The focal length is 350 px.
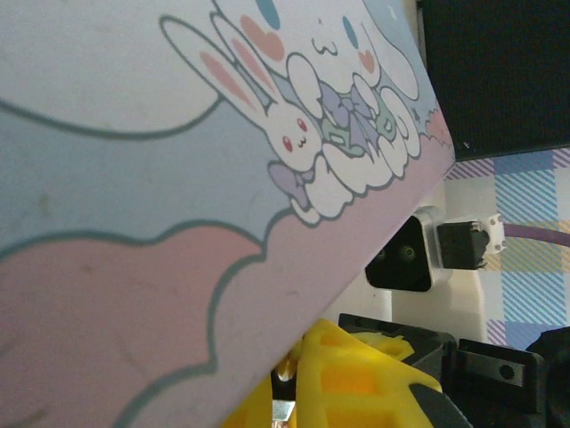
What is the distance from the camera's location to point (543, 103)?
17.43 inches

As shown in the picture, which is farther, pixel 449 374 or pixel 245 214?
pixel 449 374

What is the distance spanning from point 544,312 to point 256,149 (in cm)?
71.1

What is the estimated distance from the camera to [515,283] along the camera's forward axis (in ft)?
2.000

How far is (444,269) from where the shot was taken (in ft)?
0.586

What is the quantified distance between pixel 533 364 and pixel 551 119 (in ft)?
1.376

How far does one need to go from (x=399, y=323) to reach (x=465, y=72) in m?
0.442

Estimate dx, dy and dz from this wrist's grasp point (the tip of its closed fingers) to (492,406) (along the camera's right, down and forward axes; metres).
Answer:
(0.093, 0.049, 0.060)

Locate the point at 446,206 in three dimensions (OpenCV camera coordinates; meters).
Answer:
(0.327, -0.017, 0.682)

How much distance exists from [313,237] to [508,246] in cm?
67.9

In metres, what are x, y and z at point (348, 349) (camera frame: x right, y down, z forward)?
(0.015, 0.029, 0.076)

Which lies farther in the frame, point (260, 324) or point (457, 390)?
point (457, 390)

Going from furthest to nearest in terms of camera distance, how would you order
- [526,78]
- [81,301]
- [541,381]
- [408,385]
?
[526,78] > [541,381] > [408,385] > [81,301]

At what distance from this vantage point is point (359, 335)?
6.82 inches

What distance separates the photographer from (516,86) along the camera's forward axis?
459 mm

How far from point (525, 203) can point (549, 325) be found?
209 mm

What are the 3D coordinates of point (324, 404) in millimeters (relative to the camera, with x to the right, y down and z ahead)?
(7, 31, 57)

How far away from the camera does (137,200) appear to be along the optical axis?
0.048 m

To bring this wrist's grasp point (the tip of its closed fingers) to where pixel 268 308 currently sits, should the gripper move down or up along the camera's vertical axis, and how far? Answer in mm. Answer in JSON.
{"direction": "up", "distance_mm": 19}

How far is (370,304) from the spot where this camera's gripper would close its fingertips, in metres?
0.243

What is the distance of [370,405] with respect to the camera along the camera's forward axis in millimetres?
58

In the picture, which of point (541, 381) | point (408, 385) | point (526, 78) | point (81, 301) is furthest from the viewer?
point (526, 78)

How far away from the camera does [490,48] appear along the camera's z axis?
1.555 feet

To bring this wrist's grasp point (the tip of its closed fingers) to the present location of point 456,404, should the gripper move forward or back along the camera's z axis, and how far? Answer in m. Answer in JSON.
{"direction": "forward", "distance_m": 0.066}

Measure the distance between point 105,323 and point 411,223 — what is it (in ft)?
0.536

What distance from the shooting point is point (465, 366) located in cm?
16.4

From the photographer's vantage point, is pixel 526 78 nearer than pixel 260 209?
No
